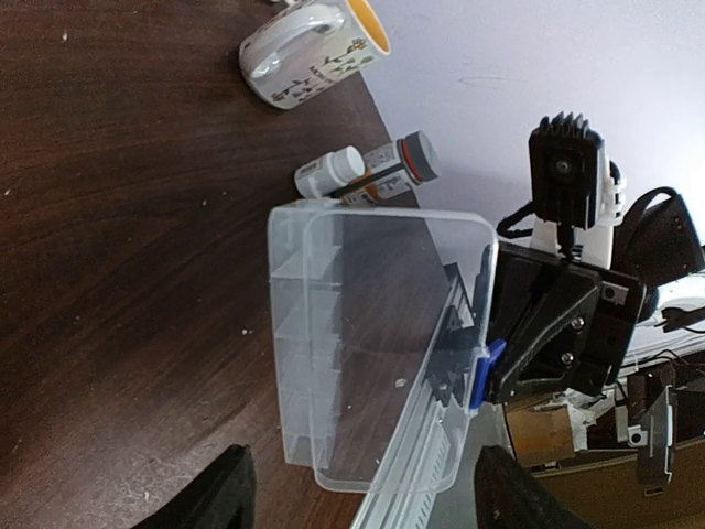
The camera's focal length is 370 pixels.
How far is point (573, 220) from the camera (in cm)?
16.4
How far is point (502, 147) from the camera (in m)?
0.605
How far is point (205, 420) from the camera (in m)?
0.187
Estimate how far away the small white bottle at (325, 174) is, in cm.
32.9
